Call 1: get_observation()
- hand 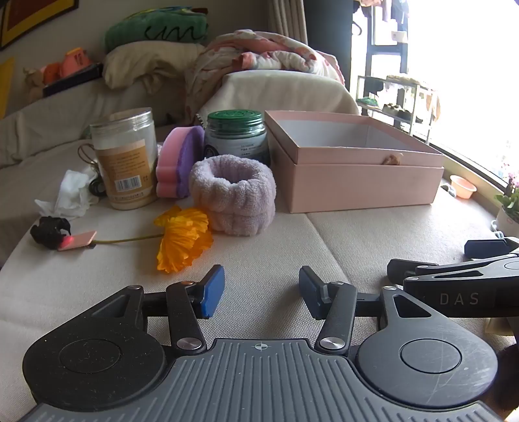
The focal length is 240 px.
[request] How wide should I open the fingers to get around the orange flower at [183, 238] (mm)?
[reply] 41 millimetres
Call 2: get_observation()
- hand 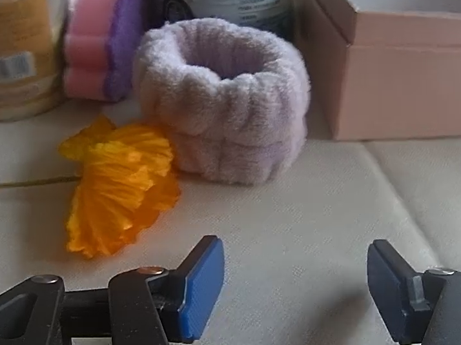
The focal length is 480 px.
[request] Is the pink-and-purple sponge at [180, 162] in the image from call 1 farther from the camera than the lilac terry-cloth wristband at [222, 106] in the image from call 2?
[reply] Yes
